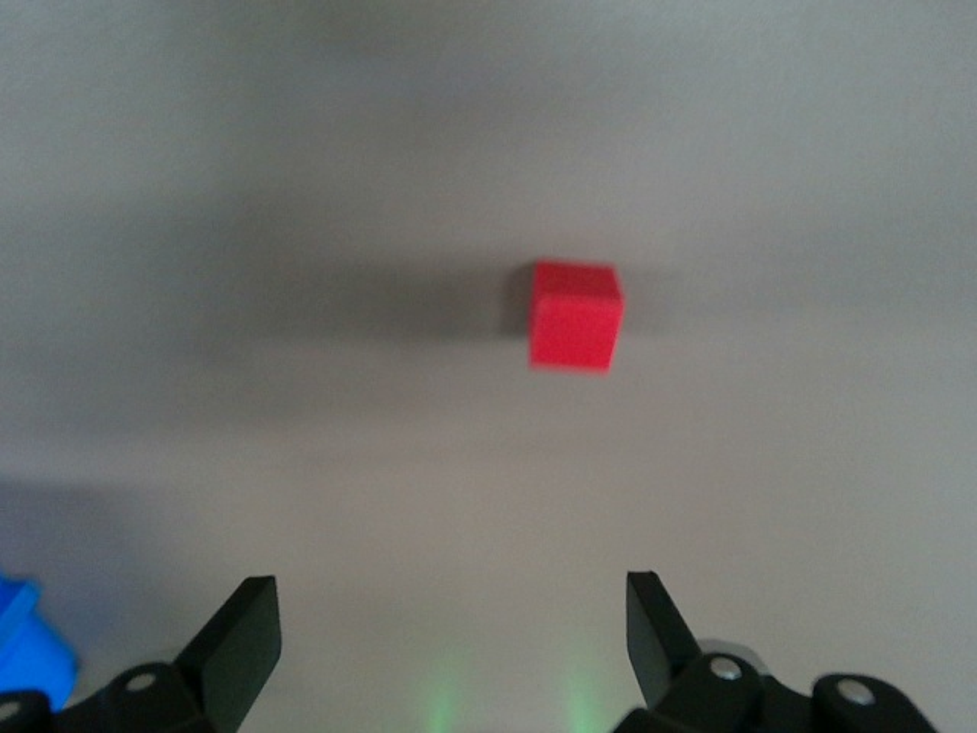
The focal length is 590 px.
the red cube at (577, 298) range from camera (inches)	9.2
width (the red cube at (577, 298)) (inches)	1.4
